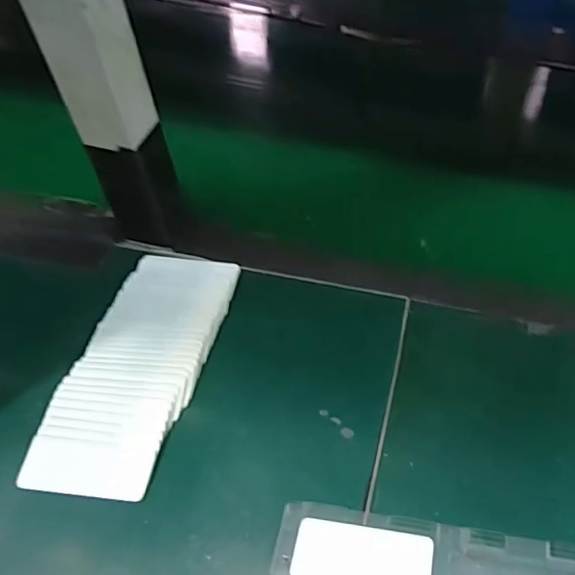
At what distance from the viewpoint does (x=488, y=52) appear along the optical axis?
4.289 feet

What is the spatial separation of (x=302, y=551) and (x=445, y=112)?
1.402 meters

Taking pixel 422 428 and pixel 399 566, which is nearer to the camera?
pixel 399 566

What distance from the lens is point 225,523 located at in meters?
0.325

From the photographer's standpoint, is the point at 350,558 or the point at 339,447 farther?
the point at 339,447

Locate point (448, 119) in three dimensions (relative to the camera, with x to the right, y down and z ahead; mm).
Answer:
(456, -451, 1477)

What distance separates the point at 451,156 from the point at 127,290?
126.6 centimetres

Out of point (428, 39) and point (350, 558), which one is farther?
point (428, 39)

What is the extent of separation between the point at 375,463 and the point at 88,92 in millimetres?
305

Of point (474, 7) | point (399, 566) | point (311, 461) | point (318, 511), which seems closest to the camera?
point (399, 566)

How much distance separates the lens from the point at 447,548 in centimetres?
28.0

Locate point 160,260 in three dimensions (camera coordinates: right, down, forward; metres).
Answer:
(-0.102, -0.017, 0.478)

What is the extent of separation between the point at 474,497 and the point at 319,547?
110mm

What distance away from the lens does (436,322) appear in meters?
0.415

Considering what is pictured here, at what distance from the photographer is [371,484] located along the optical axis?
32.8 cm

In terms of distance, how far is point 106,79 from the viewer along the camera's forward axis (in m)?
0.384

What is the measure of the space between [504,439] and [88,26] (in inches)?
14.52

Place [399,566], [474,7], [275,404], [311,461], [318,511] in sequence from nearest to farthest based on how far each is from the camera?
[399,566]
[318,511]
[311,461]
[275,404]
[474,7]

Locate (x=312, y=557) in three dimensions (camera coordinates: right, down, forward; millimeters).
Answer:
(14, 162, 291)

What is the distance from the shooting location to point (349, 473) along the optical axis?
0.335 m

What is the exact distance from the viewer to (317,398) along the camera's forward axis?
0.382 meters

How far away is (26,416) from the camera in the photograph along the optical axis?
0.388 meters

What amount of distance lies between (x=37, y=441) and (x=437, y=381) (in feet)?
0.922
